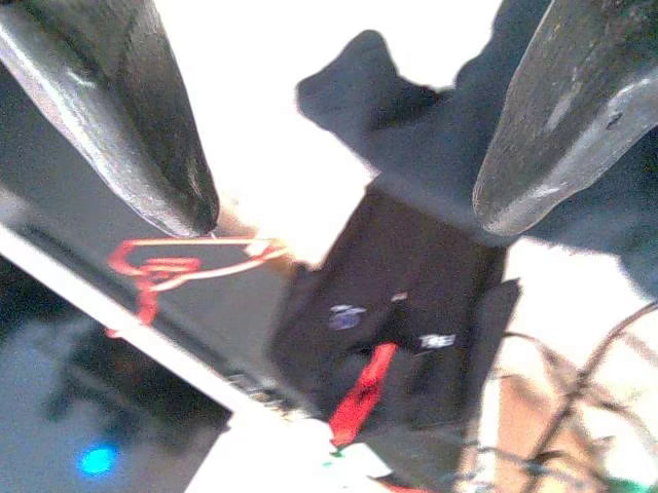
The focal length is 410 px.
### How far back from the lens is pixel (45, 82) in millimeters? Number only.
57

### How far away does pixel (215, 212) sit from the point where this was shot in millimeters? Number only.
101

### Distance of pixel (545, 32) from camera < 100 millimeters?
Yes

### At what distance from the camera does pixel (280, 358) appear in millimeters? Number only.
759

### depth from camera for pixel (581, 88)
(in millimeters) Number only.
61

### When you look at this picture and think about how far things are from the camera, which would you say is nearer, pixel (561, 79) or pixel (501, 127)?
pixel (561, 79)

### Length of the straight line joining pixel (581, 88) and pixel (280, 358) in millimeters? Number only.
744

